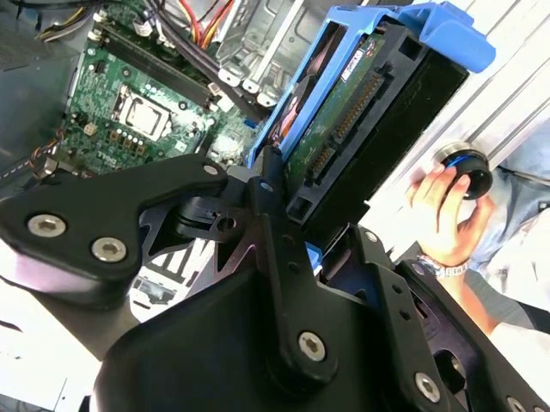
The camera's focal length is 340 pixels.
<question>I'd like to know which is nearer the camera: point x=362, y=318 or point x=137, y=393.</question>
<answer>point x=137, y=393</answer>
<question>Taking depth into account, what's the distance between point x=137, y=393 and the disk at x=357, y=106? (Unit: cm) A rough figure will do. Just the number.</question>
<answer>10</answer>
<question>Which is at a greater distance from the camera, the disk at x=357, y=106 or point x=521, y=25?</question>
<answer>point x=521, y=25</answer>
<question>Less than 90 centimetres from the camera: is that where point x=78, y=87 is?</question>
<answer>Yes.</answer>
<question>Which is farther out, point x=217, y=310 or point x=278, y=64?</question>
<answer>point x=278, y=64</answer>
<question>Need depth of point x=136, y=374 from the camera. (Unit: cm) A rough figure will do. Just the number.</question>
<answer>5</answer>
<question>Using depth, how far is point x=362, y=318 from point x=136, y=374? (Unit: cm) A rough figure will do. Just the number.</question>
<answer>6</answer>
